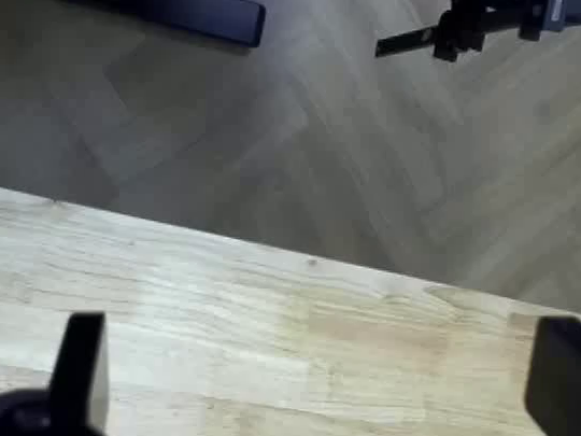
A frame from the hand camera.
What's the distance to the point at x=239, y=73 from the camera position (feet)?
Depth: 4.8ft.
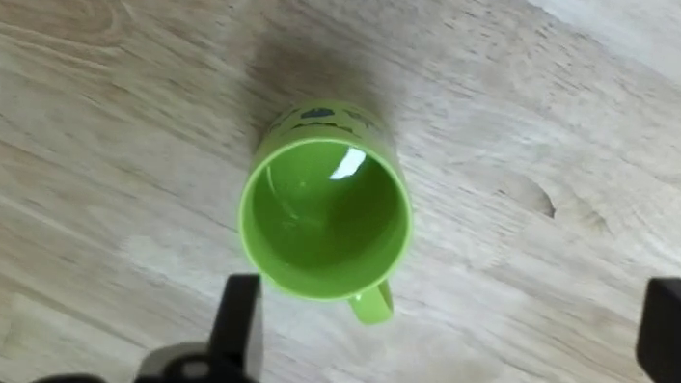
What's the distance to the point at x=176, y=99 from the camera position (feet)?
Depth: 1.4ft.
